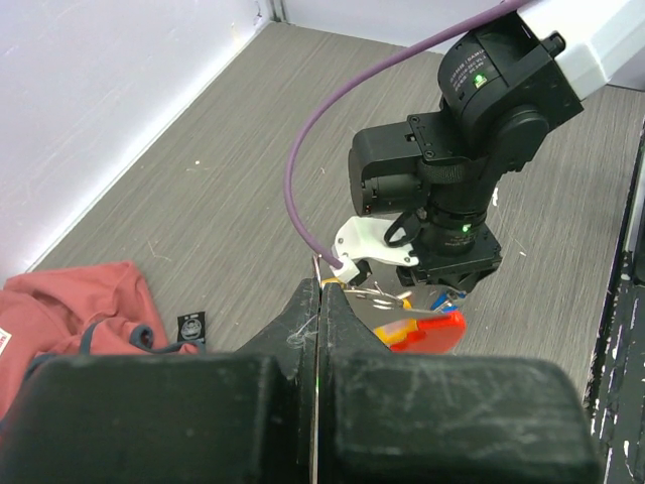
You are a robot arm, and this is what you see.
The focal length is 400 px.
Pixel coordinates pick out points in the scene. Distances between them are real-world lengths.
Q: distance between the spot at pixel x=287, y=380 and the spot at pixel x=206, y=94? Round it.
approx. 31 inches

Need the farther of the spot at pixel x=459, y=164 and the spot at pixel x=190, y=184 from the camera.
the spot at pixel x=190, y=184

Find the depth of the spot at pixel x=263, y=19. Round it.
approx. 33 inches

